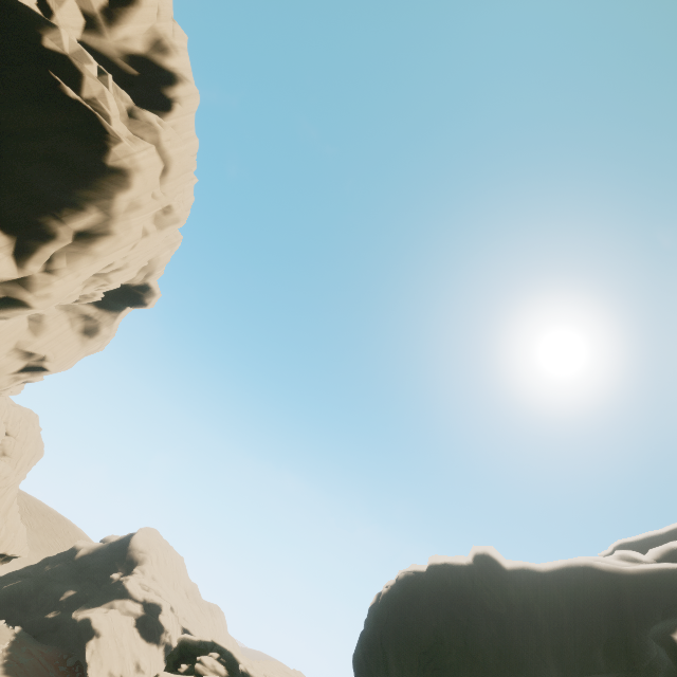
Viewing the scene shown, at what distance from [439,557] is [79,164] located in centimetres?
4032

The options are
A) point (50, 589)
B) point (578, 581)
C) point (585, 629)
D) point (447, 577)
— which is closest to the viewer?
point (585, 629)

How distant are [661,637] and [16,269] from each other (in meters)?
42.0

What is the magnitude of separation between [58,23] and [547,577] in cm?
4578

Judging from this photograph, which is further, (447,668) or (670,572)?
(447,668)

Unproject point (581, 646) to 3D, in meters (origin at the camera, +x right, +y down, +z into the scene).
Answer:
(14.37, 18.25, 20.03)

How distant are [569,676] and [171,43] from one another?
1895 inches

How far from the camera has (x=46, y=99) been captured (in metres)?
17.7

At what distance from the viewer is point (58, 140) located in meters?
19.1

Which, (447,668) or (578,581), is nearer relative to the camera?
(578,581)

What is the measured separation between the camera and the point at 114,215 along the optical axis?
2370cm

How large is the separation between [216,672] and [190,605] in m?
72.0

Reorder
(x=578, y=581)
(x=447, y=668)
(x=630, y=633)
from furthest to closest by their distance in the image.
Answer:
(x=447, y=668)
(x=578, y=581)
(x=630, y=633)

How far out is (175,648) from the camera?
20.5m

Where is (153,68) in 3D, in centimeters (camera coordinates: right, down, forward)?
(-1316, -1927, 2414)

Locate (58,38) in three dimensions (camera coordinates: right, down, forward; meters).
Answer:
(-14.35, -15.38, 17.36)

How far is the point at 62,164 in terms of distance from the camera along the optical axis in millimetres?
19875

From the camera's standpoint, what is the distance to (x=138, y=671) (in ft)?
165

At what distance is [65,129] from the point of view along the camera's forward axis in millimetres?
18797

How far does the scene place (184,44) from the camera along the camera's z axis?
83.7 ft

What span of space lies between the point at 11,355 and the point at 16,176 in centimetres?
2214

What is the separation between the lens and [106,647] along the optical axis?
164ft

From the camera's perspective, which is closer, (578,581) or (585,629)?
(585,629)
